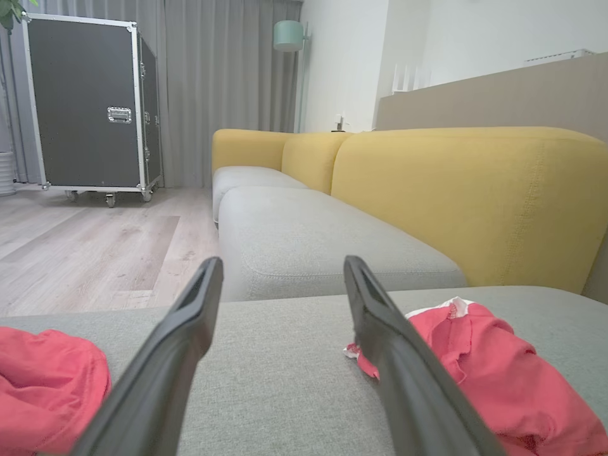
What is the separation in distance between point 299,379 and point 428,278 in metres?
0.525

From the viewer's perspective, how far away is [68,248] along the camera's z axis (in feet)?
4.759

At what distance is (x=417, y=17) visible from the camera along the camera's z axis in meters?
1.852

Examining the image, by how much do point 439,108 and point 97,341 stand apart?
4.985 feet

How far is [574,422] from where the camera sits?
0.725 ft

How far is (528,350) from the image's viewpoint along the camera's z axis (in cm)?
27.3

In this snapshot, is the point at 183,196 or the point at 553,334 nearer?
the point at 553,334

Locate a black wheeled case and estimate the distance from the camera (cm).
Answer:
[88, 101], 207.2 cm

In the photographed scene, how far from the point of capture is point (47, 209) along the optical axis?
2107 mm

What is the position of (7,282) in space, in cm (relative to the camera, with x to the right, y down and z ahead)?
(-115.2, 20.8, 108.3)

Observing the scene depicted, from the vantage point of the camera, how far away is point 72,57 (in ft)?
6.485

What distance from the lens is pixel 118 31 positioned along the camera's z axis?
2.024 meters

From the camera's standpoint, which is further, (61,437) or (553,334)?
(553,334)

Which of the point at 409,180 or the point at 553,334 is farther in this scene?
the point at 409,180

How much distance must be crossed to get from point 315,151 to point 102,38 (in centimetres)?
164.8

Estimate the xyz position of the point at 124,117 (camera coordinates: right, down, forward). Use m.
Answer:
(-1.297, -0.803, 2.168)

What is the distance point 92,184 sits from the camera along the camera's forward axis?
2.209 m

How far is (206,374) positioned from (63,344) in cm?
14.3
